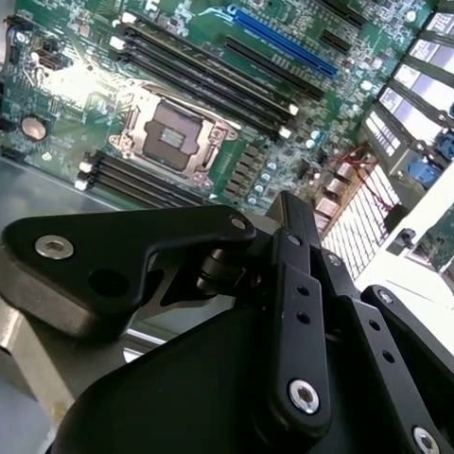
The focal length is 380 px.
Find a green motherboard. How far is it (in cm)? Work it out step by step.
Pixel: (86, 80)
Edge pixels: (3, 106), (369, 106)
Apparent size = 369 - 3 = 366 px
Real size: about 32.1 cm
Distance from the camera = focal length * real size / apparent size = 380 * 32.1 / 366 = 33.3 cm
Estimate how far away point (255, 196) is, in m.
0.368
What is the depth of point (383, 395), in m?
0.069
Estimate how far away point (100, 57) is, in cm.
30.5
